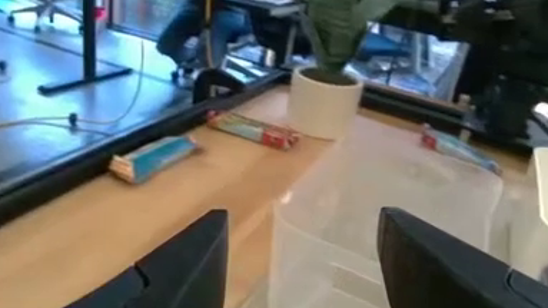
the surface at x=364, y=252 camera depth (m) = 0.41
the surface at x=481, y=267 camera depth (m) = 0.07
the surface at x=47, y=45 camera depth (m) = 3.64
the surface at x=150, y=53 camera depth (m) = 3.66
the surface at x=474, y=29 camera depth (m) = 0.55
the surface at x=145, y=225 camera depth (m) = 0.39
